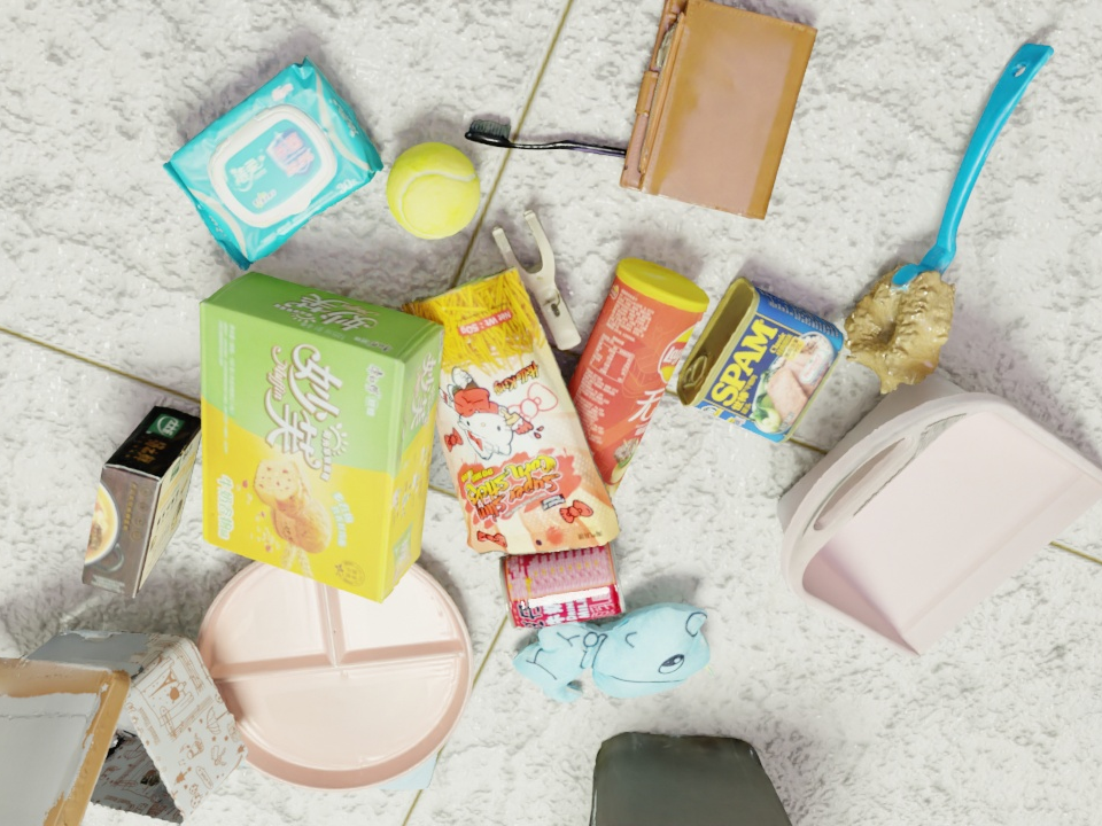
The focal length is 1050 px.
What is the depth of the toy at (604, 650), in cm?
88.9
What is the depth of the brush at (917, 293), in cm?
73.9
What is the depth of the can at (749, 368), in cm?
78.3
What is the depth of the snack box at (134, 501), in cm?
79.3
